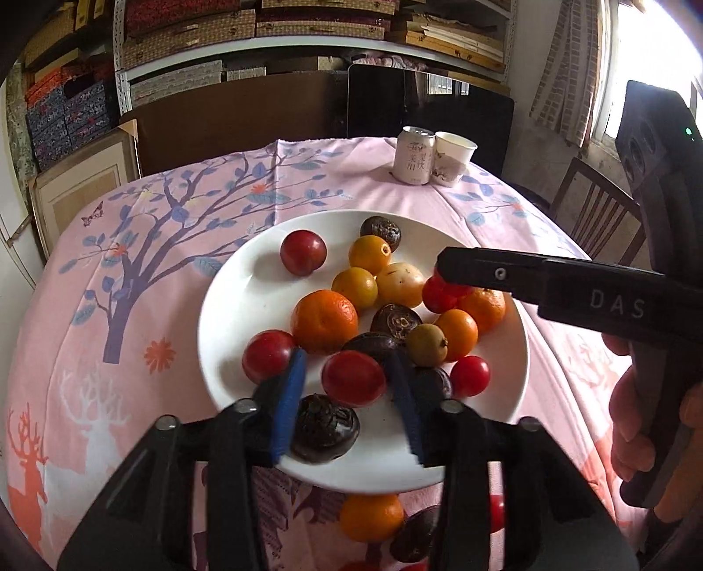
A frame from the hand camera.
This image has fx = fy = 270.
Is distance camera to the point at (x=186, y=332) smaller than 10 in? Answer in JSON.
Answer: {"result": true}
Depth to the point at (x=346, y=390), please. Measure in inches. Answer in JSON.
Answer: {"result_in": 4.7}
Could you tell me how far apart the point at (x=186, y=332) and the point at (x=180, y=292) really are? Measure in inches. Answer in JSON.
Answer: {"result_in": 2.0}
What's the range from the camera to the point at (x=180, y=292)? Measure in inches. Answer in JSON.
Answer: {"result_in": 9.0}
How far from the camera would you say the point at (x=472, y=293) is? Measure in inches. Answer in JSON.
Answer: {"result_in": 7.7}
